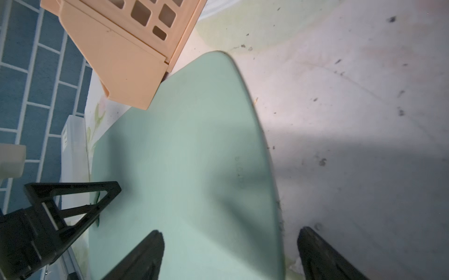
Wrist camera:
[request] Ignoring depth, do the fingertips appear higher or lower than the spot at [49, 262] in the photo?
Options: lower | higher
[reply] higher
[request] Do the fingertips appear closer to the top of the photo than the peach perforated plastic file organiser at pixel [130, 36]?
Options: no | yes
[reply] no
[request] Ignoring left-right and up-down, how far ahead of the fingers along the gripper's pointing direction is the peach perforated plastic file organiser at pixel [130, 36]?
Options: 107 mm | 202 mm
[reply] 107 mm
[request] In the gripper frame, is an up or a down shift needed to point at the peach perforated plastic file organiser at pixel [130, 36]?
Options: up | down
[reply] up
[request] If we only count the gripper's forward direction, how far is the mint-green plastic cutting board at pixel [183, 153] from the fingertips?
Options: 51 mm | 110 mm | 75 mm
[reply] 75 mm
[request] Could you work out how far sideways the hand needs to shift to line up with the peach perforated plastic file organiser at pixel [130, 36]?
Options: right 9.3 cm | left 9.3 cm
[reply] left 9.3 cm
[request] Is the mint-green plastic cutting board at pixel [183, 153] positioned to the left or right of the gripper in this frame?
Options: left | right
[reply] left
